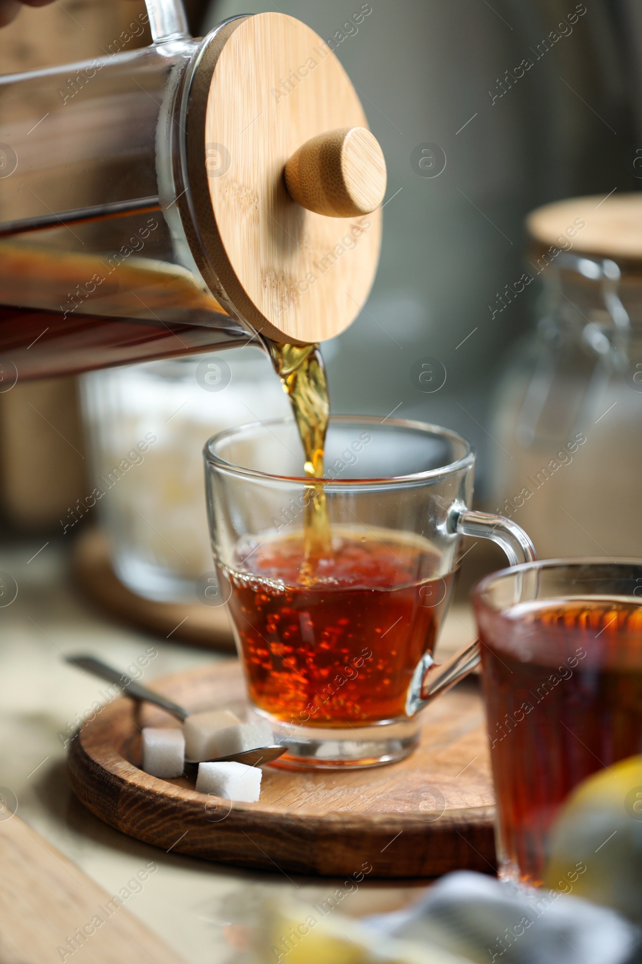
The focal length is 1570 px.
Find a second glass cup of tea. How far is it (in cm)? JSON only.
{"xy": [346, 576], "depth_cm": 49.2}
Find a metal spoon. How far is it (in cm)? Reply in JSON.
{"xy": [169, 709], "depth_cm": 51.8}
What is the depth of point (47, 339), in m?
0.495
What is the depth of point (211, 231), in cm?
43.4
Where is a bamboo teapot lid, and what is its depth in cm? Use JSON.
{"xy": [282, 181], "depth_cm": 45.7}
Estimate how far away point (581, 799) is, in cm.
38.6
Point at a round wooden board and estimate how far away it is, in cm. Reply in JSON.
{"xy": [299, 799], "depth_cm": 46.7}
